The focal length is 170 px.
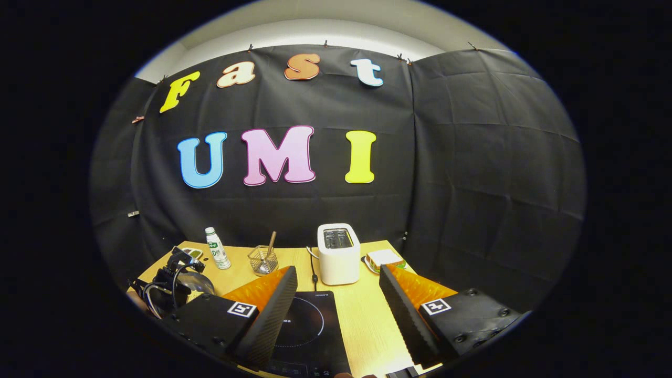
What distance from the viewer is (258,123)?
75.9 centimetres

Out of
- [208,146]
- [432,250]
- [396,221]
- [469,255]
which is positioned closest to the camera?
[469,255]

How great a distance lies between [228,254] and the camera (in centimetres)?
64.7

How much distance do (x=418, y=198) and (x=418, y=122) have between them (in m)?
0.606

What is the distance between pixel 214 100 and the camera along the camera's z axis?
65.7cm

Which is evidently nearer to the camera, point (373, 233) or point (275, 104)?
point (275, 104)

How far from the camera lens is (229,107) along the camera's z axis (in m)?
0.699

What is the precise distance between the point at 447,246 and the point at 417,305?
37.22 inches

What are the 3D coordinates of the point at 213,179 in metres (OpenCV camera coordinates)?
(-0.685, -0.087, 0.746)

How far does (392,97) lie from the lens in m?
0.935

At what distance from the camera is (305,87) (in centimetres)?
78.6

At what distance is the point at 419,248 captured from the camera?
0.950 metres

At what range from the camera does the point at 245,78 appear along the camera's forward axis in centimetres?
68.3

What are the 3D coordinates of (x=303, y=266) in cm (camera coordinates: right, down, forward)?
(-13.3, 33.0, 60.0)

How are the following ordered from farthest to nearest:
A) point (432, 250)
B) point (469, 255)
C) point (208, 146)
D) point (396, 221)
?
1. point (396, 221)
2. point (432, 250)
3. point (208, 146)
4. point (469, 255)

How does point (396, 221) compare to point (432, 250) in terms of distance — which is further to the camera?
point (396, 221)

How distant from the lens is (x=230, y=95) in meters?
0.681

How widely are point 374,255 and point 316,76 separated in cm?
112.8

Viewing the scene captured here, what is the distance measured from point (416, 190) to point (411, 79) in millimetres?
1030

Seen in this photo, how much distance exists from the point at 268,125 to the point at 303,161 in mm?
304

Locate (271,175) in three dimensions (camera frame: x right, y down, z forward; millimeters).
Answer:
(-340, -106, 821)

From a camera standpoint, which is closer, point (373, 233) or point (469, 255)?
point (469, 255)

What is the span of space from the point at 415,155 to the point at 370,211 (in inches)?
20.67
